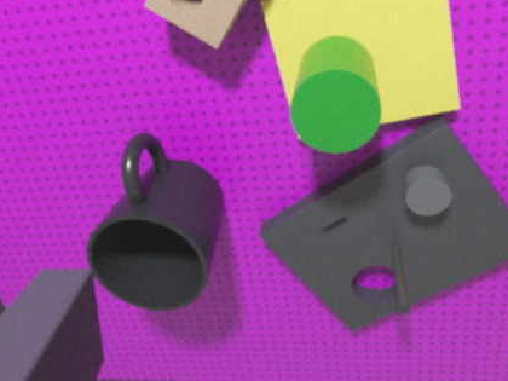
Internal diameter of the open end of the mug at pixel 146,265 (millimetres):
68 mm
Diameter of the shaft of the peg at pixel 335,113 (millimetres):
43 mm
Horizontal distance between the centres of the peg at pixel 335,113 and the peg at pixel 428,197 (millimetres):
89 mm
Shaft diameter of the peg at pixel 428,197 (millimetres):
26 mm
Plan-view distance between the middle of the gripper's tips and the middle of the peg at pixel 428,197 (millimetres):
110 mm
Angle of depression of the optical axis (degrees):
55°
